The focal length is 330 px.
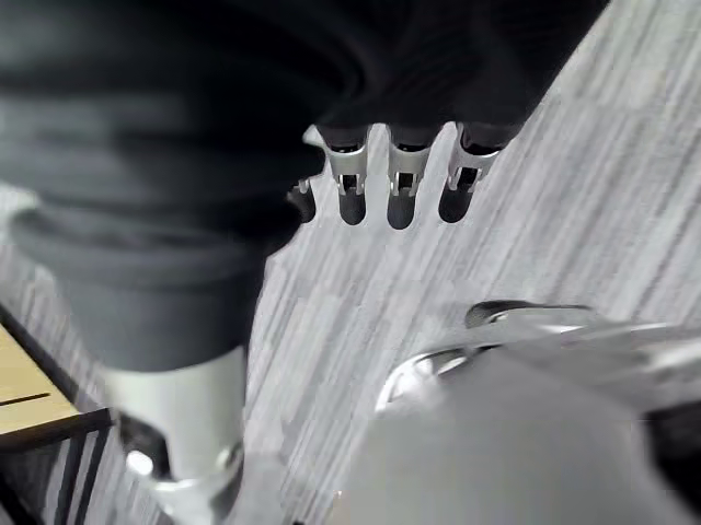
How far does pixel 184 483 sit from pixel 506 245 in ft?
1.835

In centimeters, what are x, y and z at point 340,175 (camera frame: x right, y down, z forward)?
(-0.1, -4.8, 16.0)

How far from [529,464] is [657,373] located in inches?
3.25

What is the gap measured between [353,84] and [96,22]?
0.137 ft

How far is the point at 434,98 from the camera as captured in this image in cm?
7.8

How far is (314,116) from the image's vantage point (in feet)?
0.204

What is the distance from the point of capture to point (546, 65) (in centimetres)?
7.3

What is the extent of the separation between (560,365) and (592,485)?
0.249ft

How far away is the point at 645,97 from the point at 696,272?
26.2cm

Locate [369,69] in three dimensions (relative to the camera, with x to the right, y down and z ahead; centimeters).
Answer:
(0.5, -3.9, 6.3)

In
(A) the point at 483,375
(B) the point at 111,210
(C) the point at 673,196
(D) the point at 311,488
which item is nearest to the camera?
(B) the point at 111,210

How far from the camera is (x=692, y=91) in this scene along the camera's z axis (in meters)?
0.450

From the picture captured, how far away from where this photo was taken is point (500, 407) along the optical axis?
184 millimetres

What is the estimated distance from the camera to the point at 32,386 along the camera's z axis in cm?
91.1

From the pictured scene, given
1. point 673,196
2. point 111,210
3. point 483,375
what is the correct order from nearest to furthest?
point 111,210, point 483,375, point 673,196

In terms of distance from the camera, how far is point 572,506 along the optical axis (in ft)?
0.418

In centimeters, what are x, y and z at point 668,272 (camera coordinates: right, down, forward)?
(46.2, -0.3, 46.3)

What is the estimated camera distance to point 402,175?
16.2 cm

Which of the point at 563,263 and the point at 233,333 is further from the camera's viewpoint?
the point at 563,263

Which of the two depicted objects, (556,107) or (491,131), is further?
(556,107)

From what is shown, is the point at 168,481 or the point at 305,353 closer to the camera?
the point at 168,481

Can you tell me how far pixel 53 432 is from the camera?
0.837 metres

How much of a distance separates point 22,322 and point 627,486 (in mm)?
1358
